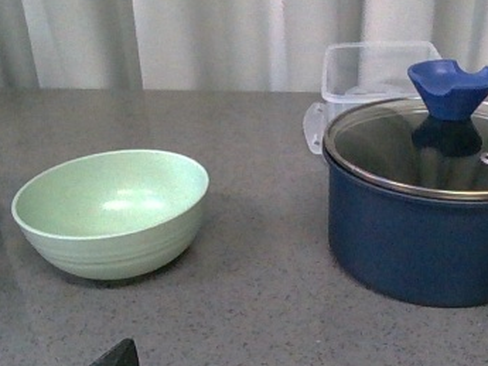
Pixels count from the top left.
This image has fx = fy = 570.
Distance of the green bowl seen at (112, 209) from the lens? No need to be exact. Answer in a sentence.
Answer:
The camera is separated from the green bowl seen at (112, 209) by 45 centimetres.
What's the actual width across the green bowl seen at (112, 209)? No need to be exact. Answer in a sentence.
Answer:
The green bowl seen at (112, 209) is roughly 12 centimetres across.
